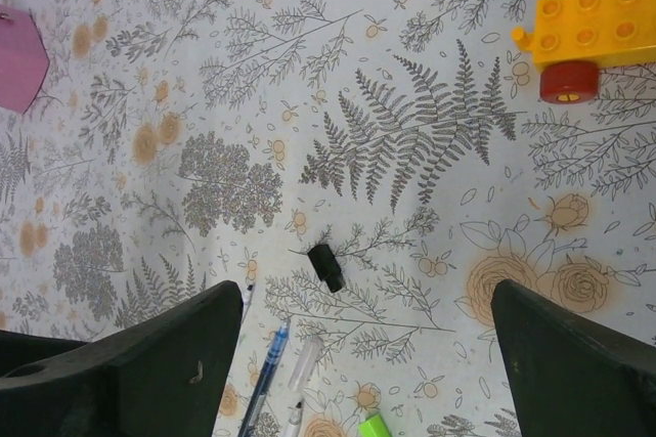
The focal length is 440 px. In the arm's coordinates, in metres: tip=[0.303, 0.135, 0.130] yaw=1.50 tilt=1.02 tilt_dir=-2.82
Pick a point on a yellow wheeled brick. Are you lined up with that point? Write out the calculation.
Yellow wheeled brick: pixel (647, 31)
Spot straight below the gripper: (484, 271)
Offset right in the picture ≈ 0.084 m
Offset up in the picture ≈ 0.106 m
Picture right, in the arm's axes = (cos(yaw), sin(yaw)) = (cos(1.50), sin(1.50)) = (0.071, 0.997)
Picture up, in the arm's axes = (-sin(yaw), cos(yaw)) = (-0.997, 0.071)
Move = offset right × picture right + offset up × picture up = 0.084 × (0.071, 0.997) + 0.106 × (-0.997, 0.071) = (-0.100, 0.091) m
Target = tip + move = (0.303, 0.135) + (-0.100, 0.091) = (0.203, 0.226) m
Distance to move = √((-0.100)² + 0.091²) = 0.135 m
Lined up (within 0.02 m)? 0.135 ≥ 0.02, so no
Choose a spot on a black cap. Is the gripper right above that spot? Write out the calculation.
Black cap: pixel (325, 268)
Spot straight below the gripper: (484, 271)
Offset right in the picture ≈ -0.106 m
Offset up in the picture ≈ 0.000 m
Picture right, in the arm's axes = (cos(yaw), sin(yaw)) = (cos(1.50), sin(1.50)) = (0.071, 0.997)
Picture up, in the arm's axes = (-sin(yaw), cos(yaw)) = (-0.997, 0.071)
Move = offset right × picture right + offset up × picture up = -0.106 × (0.071, 0.997) + 0.000 × (-0.997, 0.071) = (-0.008, -0.106) m
Target = tip + move = (0.303, 0.135) + (-0.008, -0.106) = (0.295, 0.029) m
Distance to move = √((-0.008)² + (-0.106)²) = 0.106 m
Lined up (within 0.02 m)? 0.106 ≥ 0.02, so no
